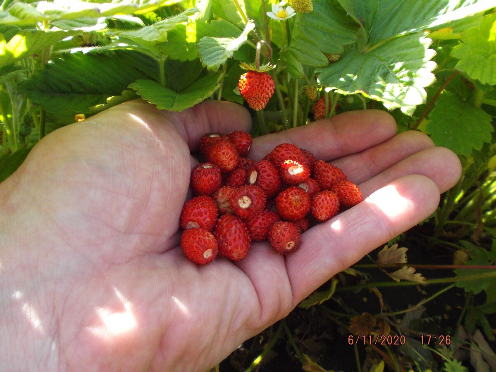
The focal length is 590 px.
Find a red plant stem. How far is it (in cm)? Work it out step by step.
Pixel: (434, 99)
Endpoints: (412, 129), (455, 71)
Size in pixels = √((455 − 412)² + (129 − 71)²) = 72 px
Physical size ≈ 2.9 cm
Distance = focal length × physical size / size in pixels = 590 × 2.9 / 72 = 23.8 cm
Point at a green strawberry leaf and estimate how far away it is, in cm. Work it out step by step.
Pixel: (79, 82)
Endpoints: (24, 91), (143, 74)
Size in pixels = √((143 − 24)² + (91 − 74)²) = 120 px
Physical size ≈ 4.2 cm
Distance = focal length × physical size / size in pixels = 590 × 4.2 / 120 = 20.6 cm
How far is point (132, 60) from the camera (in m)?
0.22
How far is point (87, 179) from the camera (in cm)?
18.7
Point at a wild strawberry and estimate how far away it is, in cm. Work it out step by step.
Pixel: (232, 237)
Endpoints: (226, 214), (237, 259)
Size in pixels = √((237 − 226)² + (259 − 214)²) = 46 px
Physical size ≈ 1.6 cm
Distance = focal length × physical size / size in pixels = 590 × 1.6 / 46 = 20.5 cm
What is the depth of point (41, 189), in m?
0.18
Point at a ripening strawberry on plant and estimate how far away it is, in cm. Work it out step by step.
Pixel: (256, 86)
Endpoints: (254, 66), (258, 110)
Size in pixels = √((258 − 254)² + (110 − 66)²) = 44 px
Physical size ≈ 1.5 cm
Distance = focal length × physical size / size in pixels = 590 × 1.5 / 44 = 20.1 cm
